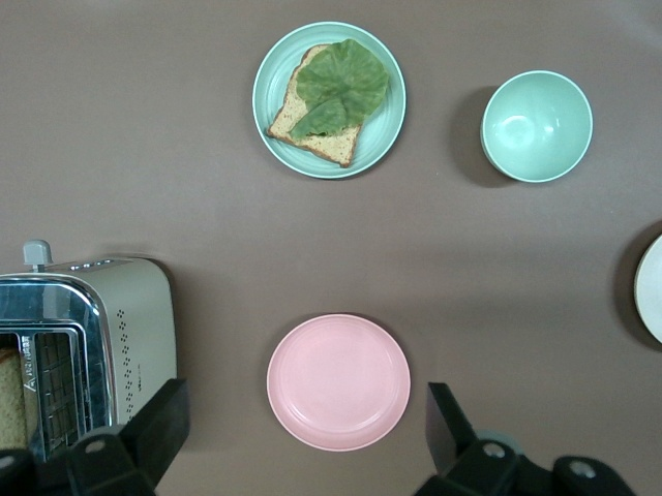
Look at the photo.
For the hand to aim right at the blue plate at [383, 126], up or down according to its camera? Return JSON.
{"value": "up"}
Compute the distance along the gripper's forward axis from the finger tips to the toaster. I need it in centimeters. Return JSON.
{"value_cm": 22.3}
Along the viewing direction, how far away is the blue plate at [383, 126] (centimeters)? Return JSON.
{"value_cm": 53.0}
how far in front of the tool tip is the pink plate at [338, 371], along the approach
I need it in centimeters. Return JSON.
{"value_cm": 39.5}
